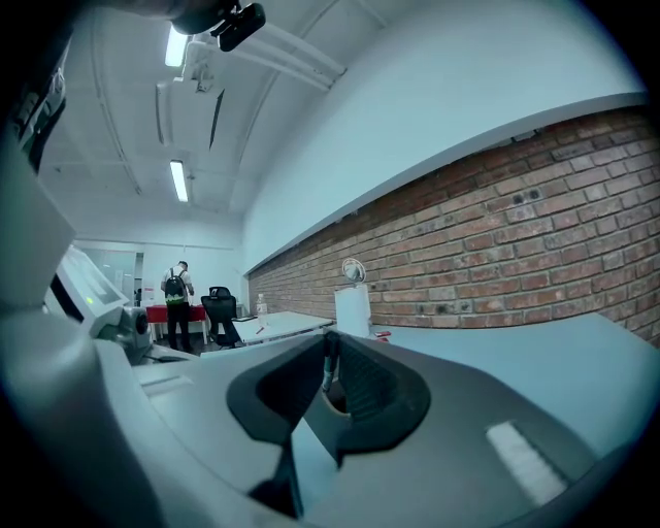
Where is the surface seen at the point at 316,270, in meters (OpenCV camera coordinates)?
(-0.128, 0.073, 1.231)

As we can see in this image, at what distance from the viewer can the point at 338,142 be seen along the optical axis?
86.2 centimetres

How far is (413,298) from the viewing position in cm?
63.4

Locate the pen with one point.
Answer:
(329, 363)

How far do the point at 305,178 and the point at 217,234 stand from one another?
10.643 feet

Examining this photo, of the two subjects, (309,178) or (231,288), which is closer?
(309,178)

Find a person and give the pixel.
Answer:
(177, 298)

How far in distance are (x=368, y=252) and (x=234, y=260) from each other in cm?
356.4

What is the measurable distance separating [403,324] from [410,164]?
0.69 meters

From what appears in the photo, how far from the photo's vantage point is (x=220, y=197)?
2832 mm

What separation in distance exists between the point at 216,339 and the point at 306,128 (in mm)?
2595

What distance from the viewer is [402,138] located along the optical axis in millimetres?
537

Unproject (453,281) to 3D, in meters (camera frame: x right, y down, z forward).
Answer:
(0.466, 0.075, 0.510)

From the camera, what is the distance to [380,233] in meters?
0.79

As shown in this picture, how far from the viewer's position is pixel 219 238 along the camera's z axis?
3.21 meters

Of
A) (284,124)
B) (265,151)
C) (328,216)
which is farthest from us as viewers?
(265,151)

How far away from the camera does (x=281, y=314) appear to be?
1.44 m

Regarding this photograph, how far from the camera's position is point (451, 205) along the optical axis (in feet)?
1.70

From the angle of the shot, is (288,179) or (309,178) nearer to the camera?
(309,178)
